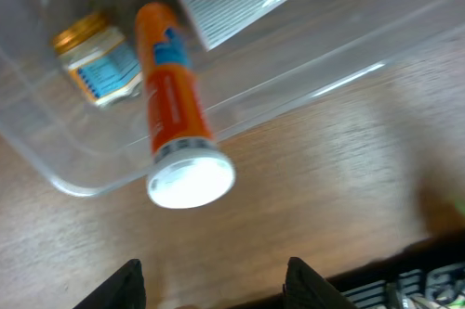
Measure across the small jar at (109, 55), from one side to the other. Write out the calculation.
True size: about 4.0 cm
Edges: (74, 79), (128, 43)
Apparent size = sqrt((128 - 74)^2 + (79 - 43)^2) = 65 px
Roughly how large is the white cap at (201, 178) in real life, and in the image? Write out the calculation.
True size: about 3.4 cm
Edges: (147, 178), (234, 178)
Apparent size = 234 - 147 = 87 px
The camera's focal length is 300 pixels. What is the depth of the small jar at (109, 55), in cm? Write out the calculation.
Depth = focal length * true size / apparent size = 300 * 4.0 / 65 = 18.5 cm
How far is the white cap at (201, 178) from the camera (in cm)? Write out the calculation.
Depth = focal length * true size / apparent size = 300 * 3.4 / 87 = 11.7 cm
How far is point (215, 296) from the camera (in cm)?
37.6
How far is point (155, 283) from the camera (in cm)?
35.1
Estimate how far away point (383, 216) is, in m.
0.341
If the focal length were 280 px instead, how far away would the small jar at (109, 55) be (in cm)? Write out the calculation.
Depth = focal length * true size / apparent size = 280 * 4.0 / 65 = 17.2 cm
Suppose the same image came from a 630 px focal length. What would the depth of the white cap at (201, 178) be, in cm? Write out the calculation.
Depth = focal length * true size / apparent size = 630 * 3.4 / 87 = 24.6 cm
